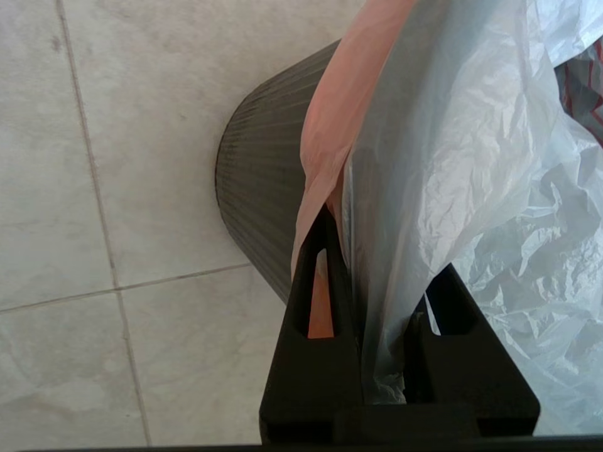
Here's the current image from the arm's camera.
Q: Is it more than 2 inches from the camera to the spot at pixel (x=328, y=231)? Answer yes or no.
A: yes
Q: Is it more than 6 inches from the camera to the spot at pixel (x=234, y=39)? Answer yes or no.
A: yes
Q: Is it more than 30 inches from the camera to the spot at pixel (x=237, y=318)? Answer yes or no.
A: no
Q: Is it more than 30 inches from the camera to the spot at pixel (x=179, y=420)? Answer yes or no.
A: no
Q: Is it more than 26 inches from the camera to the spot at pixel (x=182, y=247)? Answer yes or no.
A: no
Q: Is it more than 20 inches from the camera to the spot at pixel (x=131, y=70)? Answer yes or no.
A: no
